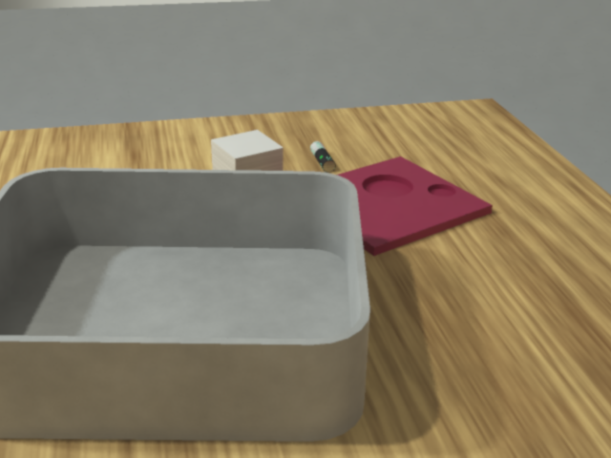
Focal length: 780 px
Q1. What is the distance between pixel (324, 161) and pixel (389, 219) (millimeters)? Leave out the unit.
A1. 130

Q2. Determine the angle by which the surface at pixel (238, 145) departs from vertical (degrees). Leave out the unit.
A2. 90

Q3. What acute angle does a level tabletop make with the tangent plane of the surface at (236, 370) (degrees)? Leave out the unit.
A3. 90

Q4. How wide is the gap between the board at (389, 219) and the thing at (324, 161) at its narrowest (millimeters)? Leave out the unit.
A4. 20

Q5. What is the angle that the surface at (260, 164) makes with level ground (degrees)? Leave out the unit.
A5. 90

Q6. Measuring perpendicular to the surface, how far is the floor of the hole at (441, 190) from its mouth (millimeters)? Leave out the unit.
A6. 5

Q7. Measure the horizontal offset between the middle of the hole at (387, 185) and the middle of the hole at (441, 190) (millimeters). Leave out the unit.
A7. 52

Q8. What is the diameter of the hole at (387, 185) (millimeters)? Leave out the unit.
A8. 50

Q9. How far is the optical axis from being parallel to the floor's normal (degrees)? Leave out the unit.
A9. 61

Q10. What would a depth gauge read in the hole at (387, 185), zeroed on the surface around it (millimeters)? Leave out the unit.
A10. 7

